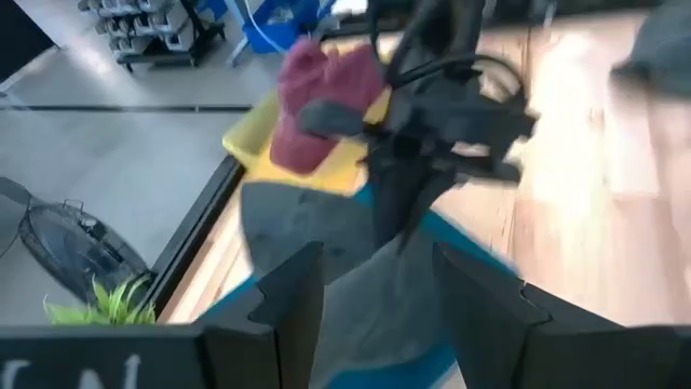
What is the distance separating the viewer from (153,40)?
9.876ft

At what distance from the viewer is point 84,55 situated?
12.686 feet

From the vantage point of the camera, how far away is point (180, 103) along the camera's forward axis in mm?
2668

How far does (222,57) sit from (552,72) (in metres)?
2.976

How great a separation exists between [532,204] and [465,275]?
35.7 cm

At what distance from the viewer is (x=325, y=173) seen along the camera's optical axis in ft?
1.468

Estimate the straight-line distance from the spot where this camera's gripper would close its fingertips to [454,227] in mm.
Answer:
250

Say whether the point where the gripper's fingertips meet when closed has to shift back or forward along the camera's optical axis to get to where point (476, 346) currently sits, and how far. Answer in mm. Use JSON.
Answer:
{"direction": "back", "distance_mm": 31}

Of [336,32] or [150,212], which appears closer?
[336,32]

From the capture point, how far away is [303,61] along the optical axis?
19.97 inches

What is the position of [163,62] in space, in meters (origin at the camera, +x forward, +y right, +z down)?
(3.027, -1.613, -1.185)

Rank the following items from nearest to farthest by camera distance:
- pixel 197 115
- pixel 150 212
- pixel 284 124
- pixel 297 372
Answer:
pixel 297 372 → pixel 284 124 → pixel 150 212 → pixel 197 115

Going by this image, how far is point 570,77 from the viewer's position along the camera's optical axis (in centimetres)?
49.5

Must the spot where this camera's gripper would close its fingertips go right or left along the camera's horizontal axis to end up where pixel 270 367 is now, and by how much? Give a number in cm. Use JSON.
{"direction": "left", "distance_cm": 2.3}

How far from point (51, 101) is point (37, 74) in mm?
945

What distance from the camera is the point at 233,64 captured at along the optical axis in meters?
2.818

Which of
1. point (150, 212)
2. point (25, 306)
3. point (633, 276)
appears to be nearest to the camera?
point (633, 276)

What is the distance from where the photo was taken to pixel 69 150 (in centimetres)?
267.9

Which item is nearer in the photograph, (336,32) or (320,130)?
(320,130)

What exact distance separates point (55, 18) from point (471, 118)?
5.524m

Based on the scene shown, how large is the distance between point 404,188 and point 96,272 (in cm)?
136.0

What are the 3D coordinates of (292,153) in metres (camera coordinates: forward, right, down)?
(0.493, -0.079, -0.062)

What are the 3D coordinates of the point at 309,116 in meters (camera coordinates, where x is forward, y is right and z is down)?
(0.241, -0.027, -0.056)

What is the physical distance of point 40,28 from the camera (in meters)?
3.919

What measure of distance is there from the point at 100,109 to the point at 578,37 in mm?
3520

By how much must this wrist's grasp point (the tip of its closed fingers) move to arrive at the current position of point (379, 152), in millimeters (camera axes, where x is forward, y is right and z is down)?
(146, 13, -52)

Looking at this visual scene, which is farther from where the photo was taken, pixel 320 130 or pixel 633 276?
pixel 633 276
